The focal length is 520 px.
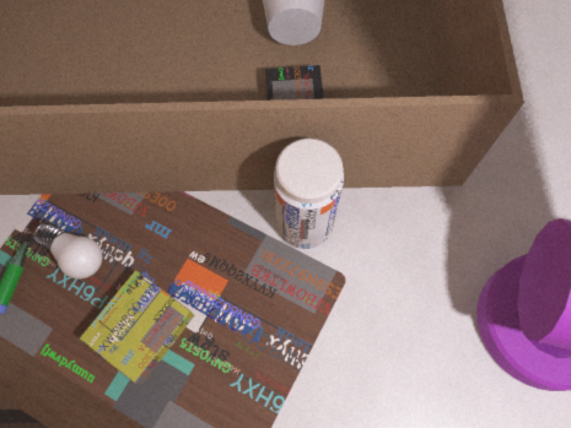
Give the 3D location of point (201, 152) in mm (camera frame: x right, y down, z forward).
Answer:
(-82, -61, 512)

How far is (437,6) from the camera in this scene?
2.130 ft

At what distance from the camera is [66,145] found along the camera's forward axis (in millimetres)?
492

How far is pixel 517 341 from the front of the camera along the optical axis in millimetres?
502

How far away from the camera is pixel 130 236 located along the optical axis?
1.901 feet

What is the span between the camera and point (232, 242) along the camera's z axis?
576 millimetres

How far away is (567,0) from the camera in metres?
0.69

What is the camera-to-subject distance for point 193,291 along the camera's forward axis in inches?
21.90

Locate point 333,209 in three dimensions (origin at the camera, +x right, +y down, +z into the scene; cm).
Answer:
(4.4, -0.5, 48.6)

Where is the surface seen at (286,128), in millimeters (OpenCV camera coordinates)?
(1, -78, 471)

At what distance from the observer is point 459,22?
1.871 feet

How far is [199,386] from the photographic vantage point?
52.1 cm
